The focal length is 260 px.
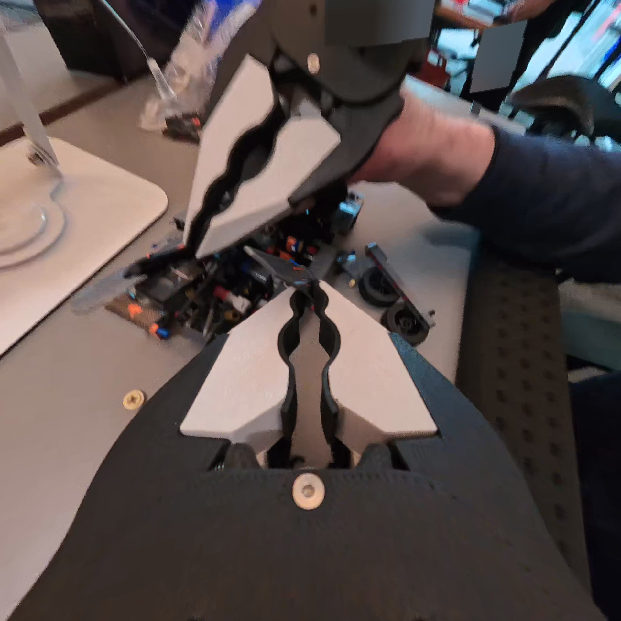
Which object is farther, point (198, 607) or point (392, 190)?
point (392, 190)

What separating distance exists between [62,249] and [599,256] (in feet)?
1.630

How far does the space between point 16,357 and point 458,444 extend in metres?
0.269

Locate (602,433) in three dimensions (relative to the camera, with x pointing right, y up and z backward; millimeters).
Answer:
(286, -121, -255)

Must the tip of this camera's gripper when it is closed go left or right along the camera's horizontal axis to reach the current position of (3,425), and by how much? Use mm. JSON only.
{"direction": "left", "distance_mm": 194}

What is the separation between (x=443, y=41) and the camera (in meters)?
2.259

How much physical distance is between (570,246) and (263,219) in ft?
1.006

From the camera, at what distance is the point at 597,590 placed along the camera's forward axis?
0.227 m

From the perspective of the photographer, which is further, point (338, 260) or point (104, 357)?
point (338, 260)

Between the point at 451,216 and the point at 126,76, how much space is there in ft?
1.492

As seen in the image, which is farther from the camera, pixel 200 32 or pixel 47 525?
pixel 200 32

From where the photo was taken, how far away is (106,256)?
0.227 m

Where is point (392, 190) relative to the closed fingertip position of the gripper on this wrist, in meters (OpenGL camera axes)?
(0.109, 0.145, -0.198)

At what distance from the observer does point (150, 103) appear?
31.5 cm

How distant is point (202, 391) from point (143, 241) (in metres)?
0.230

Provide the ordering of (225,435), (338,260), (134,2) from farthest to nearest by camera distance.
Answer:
1. (134,2)
2. (338,260)
3. (225,435)

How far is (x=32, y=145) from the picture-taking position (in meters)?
0.229

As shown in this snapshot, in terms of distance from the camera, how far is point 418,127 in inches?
6.94

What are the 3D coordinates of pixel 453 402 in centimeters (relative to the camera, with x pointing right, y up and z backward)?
(3.8, -2.5, -7.0)

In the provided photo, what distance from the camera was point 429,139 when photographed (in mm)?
187

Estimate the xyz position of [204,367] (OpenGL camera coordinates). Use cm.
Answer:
(-3.3, -1.8, -8.1)

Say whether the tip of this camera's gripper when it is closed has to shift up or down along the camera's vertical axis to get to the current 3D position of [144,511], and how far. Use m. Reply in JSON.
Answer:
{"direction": "down", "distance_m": 0.051}

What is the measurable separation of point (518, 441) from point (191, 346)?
0.266 metres

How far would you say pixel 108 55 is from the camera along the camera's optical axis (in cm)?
32.9

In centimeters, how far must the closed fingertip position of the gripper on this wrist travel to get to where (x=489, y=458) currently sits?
11.3

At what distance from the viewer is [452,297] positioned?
0.283m

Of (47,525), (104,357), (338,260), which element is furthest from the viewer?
(338,260)
